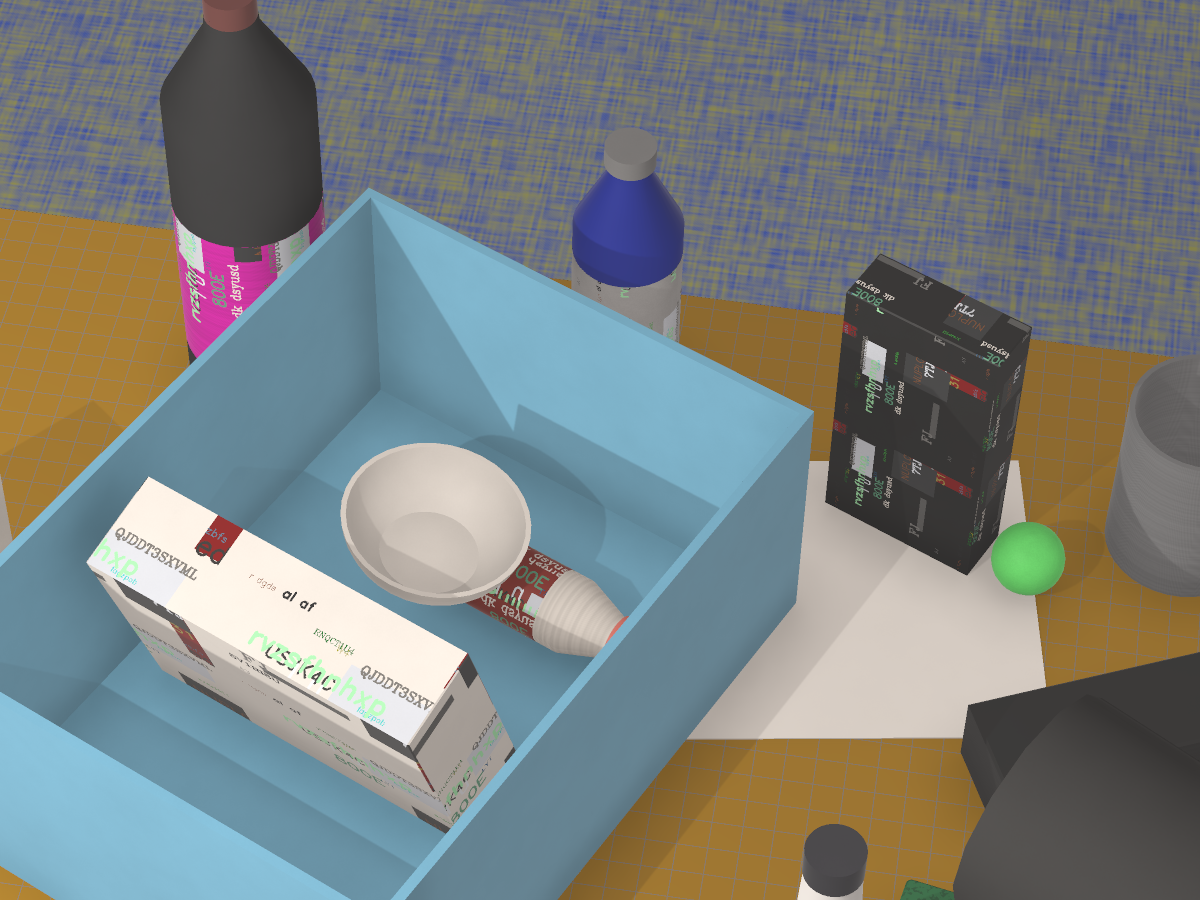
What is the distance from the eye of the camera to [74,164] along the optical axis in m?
3.32

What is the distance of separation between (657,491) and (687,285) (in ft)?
4.06

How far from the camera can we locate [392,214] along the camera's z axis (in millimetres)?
1982

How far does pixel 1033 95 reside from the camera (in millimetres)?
3405

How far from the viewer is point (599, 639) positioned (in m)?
1.95

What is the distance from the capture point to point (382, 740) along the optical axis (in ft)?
5.86

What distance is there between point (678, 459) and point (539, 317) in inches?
4.47

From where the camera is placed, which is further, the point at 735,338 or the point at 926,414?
the point at 735,338

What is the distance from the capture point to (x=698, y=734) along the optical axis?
1.95 m

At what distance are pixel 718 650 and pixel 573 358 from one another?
18.8cm

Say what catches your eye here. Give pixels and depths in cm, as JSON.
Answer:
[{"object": "bowl", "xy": [435, 523], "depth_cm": 197.6}, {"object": "bottle", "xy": [238, 165], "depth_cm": 192.8}]

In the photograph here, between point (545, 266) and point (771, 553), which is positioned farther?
point (545, 266)

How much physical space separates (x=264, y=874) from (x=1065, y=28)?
198.0 cm

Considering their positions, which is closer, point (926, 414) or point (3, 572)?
point (3, 572)

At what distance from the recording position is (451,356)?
2.04m

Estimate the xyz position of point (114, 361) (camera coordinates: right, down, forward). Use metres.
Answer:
(-0.298, -0.054, 2.128)

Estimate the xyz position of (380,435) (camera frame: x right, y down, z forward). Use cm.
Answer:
(-13.2, -0.9, 208.7)

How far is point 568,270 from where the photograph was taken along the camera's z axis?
3243 mm
